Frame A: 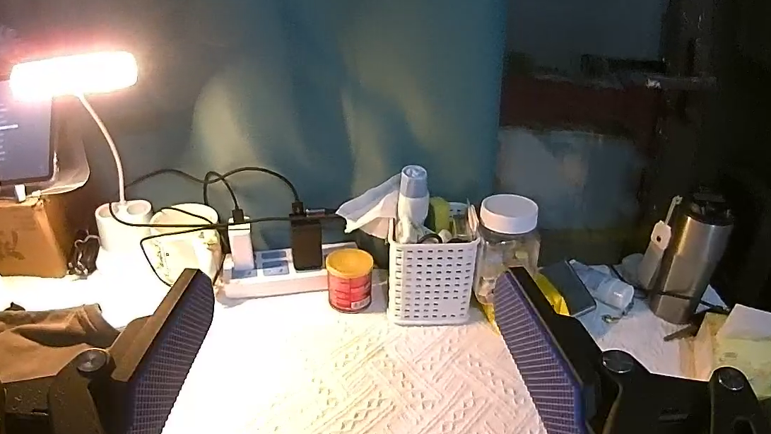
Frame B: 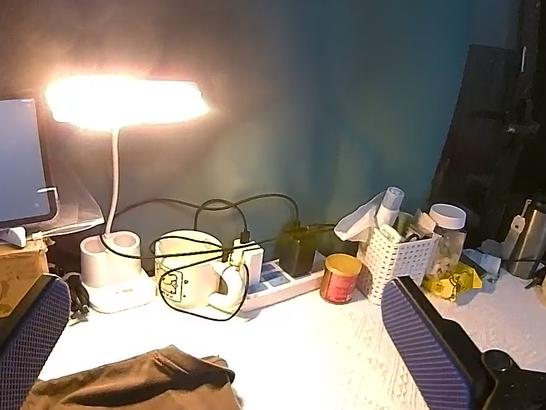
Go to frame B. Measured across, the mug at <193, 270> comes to 11.6 cm.
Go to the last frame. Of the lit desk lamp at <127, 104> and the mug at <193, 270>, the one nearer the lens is the lit desk lamp.
